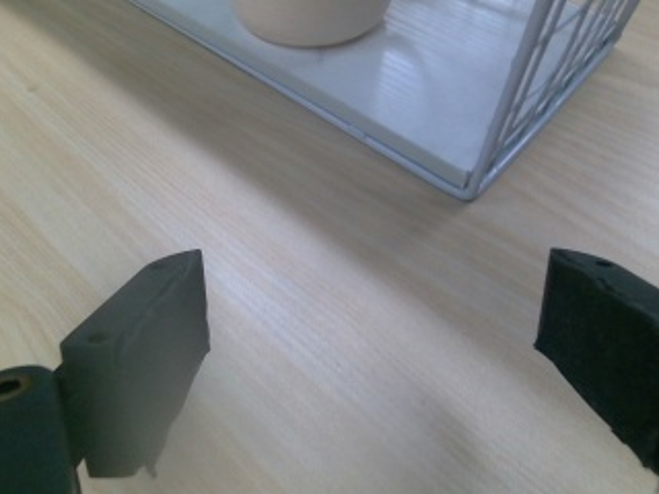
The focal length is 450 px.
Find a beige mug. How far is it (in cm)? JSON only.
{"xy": [295, 23], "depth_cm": 20.7}
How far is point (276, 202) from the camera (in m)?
0.18
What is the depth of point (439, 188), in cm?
18.8
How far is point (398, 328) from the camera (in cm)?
15.4
